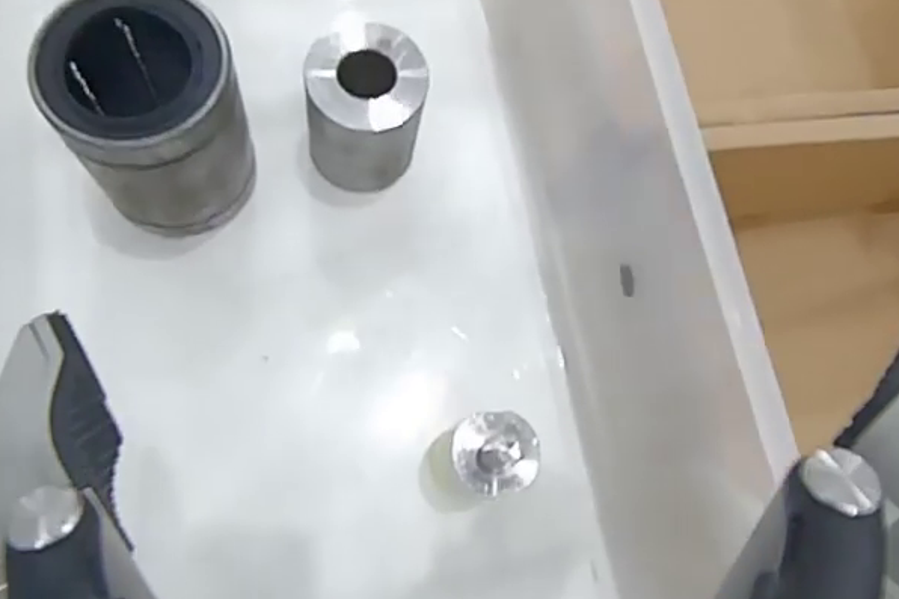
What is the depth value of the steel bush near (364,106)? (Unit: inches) About 8.6 inches.
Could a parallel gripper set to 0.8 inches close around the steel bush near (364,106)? No
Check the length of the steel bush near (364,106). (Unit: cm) 6.0 centimetres end to end.
